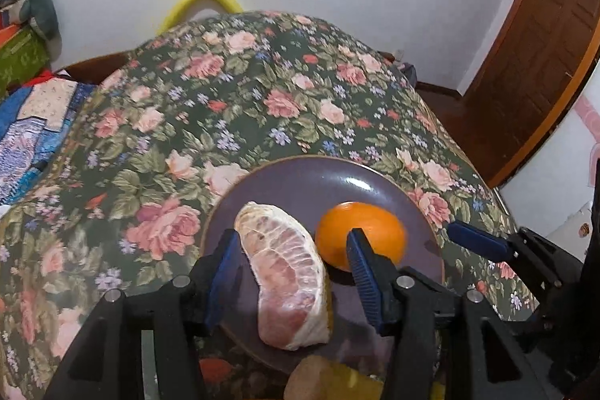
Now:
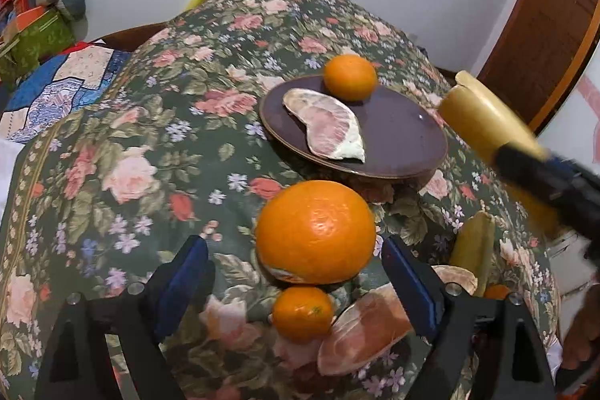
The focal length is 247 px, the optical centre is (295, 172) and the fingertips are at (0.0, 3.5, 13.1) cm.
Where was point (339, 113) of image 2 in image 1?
[303, 275]
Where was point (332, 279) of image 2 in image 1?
out of view
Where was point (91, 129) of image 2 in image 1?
[27, 257]
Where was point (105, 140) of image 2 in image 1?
[38, 291]
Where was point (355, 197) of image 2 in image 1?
out of view
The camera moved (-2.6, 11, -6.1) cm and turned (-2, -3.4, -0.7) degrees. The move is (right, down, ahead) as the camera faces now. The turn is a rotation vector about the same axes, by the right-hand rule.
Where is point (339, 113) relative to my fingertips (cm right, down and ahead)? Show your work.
In image 1: (303, 275)
Lens distortion: small
Corrected for the turn = (303, 275) rotated by (2, 3.4, 0.7) degrees = (316, 266)
Parallax in y = 266 - 113 = 153 px
Pixels from centre = 266 - 172 = 94 px
Depth = (focal length × move down - pixels from centre × move ahead) / parallax = (247 × 11 - 94 × (-6.1)) / 153 = (2717 - (-573.4)) / 153 = 3290.4 / 153 = 21.5 cm
Right of the camera = (x - centre x) × depth / focal length = (339 - 295) × 21.5 / 247 = 3.8 cm
Down from the camera = (y - centre y) × depth / focal length = (113 - 172) × 21.5 / 247 = -5.1 cm
From the fingertips = (right, down, depth) - fingertips = (3.8, -5.1, 21.5) - (0.0, 3.5, 13.1) = (3.8, -8.6, 8.4) cm
If I closed now, would that point be between the fingertips? no
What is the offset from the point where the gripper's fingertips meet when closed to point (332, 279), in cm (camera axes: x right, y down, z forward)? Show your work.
In image 1: out of view, so can't triangulate
Depth by eye ≈ 11.5 cm
Right of the camera ≈ 1.8 cm
Down from the camera ≈ 5.4 cm
From the fingertips = (right, down, depth) - fingertips = (1.8, 5.4, 11.5) - (0.0, 3.5, 13.1) = (1.8, 1.9, -1.6) cm
If I closed now, would that point be between the fingertips? maybe
